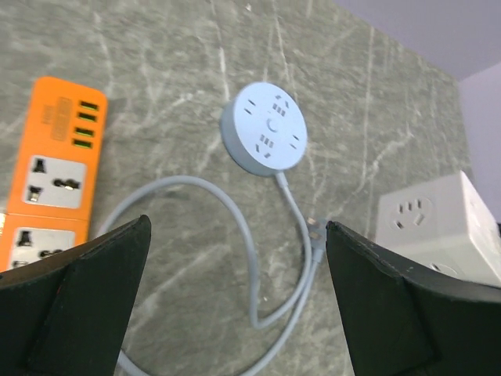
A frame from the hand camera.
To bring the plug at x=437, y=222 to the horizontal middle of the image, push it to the left.
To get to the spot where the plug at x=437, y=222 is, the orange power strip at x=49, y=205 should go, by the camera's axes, 10 in right, 0 in down and 1 in back.
